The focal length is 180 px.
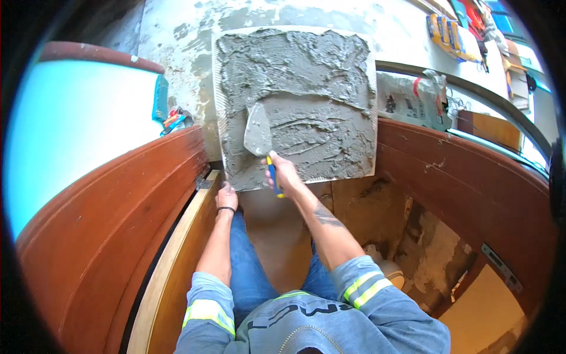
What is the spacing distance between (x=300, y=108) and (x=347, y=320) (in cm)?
58.7

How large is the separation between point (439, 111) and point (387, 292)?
0.56m

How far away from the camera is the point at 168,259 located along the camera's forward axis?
352 millimetres

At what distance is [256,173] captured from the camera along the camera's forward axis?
0.65 meters

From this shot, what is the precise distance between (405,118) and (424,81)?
7.87 inches

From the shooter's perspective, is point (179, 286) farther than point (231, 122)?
No

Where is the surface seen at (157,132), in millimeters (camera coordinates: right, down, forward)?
(-566, -221, 622)

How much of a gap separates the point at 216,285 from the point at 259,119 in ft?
1.58

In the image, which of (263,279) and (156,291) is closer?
(156,291)

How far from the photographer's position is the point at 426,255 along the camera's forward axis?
1072mm

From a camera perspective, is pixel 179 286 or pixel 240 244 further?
pixel 240 244

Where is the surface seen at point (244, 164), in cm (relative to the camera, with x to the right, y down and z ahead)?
(-14.8, -6.5, 61.6)

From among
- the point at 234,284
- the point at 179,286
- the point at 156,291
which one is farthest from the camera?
the point at 234,284

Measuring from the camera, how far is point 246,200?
4.469ft

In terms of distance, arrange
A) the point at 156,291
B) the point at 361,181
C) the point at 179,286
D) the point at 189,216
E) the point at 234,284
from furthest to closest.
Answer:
the point at 361,181 → the point at 189,216 → the point at 234,284 → the point at 179,286 → the point at 156,291

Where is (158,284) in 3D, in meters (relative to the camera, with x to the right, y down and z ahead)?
(-0.283, 0.223, 0.277)

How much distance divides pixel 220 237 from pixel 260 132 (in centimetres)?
33.4

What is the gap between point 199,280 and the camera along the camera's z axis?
315 millimetres

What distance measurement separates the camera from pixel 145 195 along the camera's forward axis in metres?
0.33

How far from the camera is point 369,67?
527 mm

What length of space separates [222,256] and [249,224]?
0.98 metres

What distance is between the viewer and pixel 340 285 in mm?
304

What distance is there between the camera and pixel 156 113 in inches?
24.26
